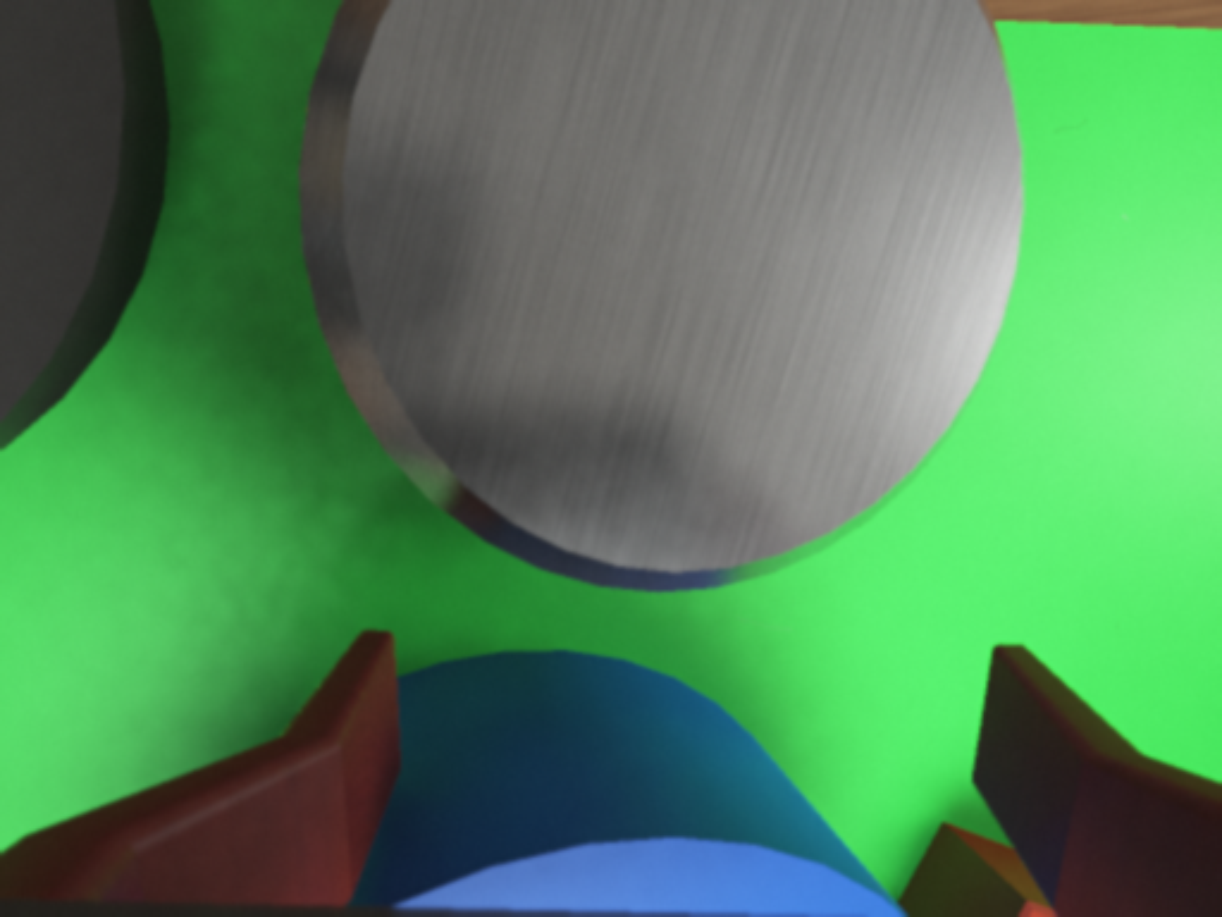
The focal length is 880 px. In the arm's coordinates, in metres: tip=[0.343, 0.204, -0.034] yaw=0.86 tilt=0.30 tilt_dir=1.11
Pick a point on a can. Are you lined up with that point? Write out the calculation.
Can: pixel (662, 263)
Spot straight below the gripper: (600, 593)
Offset right in the image ≈ -0.004 m
Offset up in the image ≈ 0.051 m
Image right, in the arm's axes = (cos(yaw), sin(yaw)) = (cos(0.86), sin(0.86)) = (0.652, 0.758)
Image up, in the arm's axes = (-sin(yaw), cos(yaw)) = (-0.758, 0.652)
Move = offset right × image right + offset up × image up = -0.004 × (0.652, 0.758) + 0.051 × (-0.758, 0.652) = (-0.041, 0.030) m
New position = tip + move = (0.343, 0.204) + (-0.041, 0.030) = (0.302, 0.234) m
Distance to move = √((-0.041)² + 0.030²) = 0.051 m
Lined up (within 0.02 m)? 0.051 ≥ 0.02, so no
